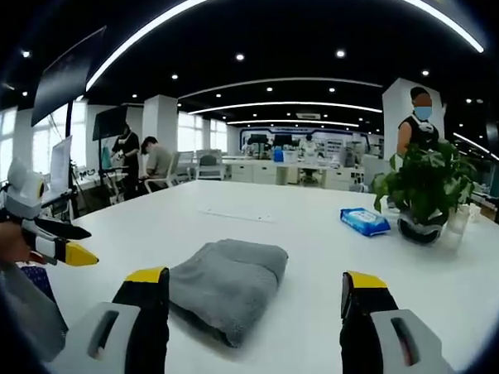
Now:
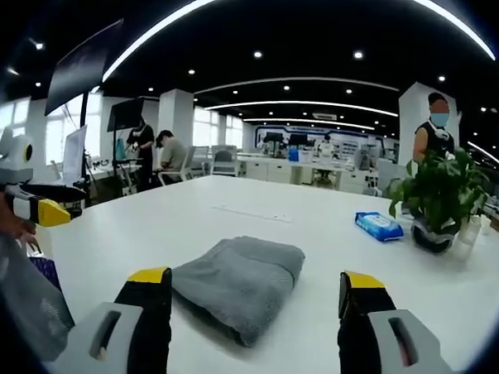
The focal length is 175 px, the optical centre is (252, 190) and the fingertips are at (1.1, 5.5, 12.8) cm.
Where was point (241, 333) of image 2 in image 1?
[226, 333]
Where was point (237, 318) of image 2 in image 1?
[223, 319]
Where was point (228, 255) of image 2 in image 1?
[212, 258]
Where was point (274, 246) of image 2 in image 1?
[257, 248]
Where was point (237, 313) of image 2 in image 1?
[222, 314]
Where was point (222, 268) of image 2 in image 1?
[206, 271]
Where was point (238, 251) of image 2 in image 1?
[222, 253]
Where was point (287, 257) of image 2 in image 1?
[270, 258]
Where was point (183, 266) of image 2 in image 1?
[171, 270]
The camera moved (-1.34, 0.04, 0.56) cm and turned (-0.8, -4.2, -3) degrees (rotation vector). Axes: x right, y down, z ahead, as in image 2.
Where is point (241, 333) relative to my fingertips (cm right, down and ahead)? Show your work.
In image 1: (226, 333)
Lens distortion: too large to triangulate
Depth by eye ≈ 13.7 cm
Right of the camera ≈ -1.2 cm
Down from the camera ≈ 14.8 cm
From the fingertips = (right, down, depth) − fingertips = (-1.2, 14.8, 13.7) − (1.1, 5.5, 12.8) = (-2.3, 9.3, 0.9) cm
If I closed now, would that point be between the fingertips? no
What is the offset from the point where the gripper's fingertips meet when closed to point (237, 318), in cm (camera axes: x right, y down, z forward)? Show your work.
In image 1: (223, 319)
Lens distortion: too large to triangulate
Depth by eye ≈ 15.2 cm
Right of the camera ≈ -1.6 cm
Down from the camera ≈ 14.0 cm
From the fingertips = (right, down, depth) − fingertips = (-1.6, 14.0, 15.2) − (1.1, 5.5, 12.8) = (-2.7, 8.5, 2.4) cm
If I closed now, would that point be between the fingertips? no
